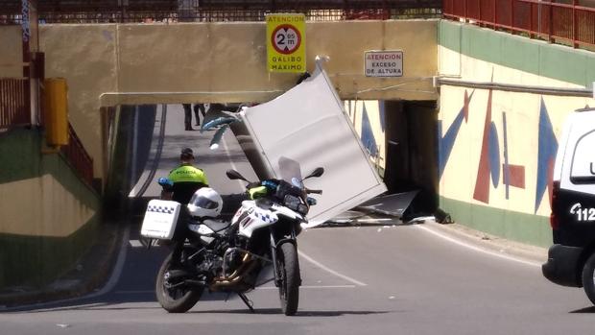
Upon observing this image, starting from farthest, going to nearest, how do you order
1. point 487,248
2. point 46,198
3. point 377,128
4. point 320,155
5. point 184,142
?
point 184,142 > point 377,128 > point 320,155 > point 487,248 > point 46,198

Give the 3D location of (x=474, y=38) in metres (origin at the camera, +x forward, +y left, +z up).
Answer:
(24.41, -3.53, 2.56)

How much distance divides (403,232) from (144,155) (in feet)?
56.9

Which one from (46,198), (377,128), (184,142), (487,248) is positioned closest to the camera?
(46,198)

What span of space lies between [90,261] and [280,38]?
8352 mm

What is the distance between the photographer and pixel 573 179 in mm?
12609

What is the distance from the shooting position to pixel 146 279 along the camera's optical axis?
751 inches

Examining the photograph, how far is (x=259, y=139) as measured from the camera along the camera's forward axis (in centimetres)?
2520

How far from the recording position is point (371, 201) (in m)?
29.2

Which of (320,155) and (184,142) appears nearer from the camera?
(320,155)

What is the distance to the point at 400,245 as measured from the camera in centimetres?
2298

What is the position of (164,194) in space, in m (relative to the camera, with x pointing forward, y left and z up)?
(13.51, 1.47, -0.30)

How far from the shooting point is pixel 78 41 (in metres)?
26.4

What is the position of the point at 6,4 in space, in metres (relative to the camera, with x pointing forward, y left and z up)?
(28.38, 6.75, 3.78)

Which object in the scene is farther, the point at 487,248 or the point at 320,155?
the point at 320,155

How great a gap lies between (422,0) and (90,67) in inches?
304

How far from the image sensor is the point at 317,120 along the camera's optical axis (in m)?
25.5

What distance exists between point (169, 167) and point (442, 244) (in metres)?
16.8

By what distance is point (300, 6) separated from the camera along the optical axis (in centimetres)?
2834

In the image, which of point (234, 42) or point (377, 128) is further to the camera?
point (377, 128)

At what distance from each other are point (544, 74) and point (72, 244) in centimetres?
832

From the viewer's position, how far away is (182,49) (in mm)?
26688

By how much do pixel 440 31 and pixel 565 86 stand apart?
24.4 ft
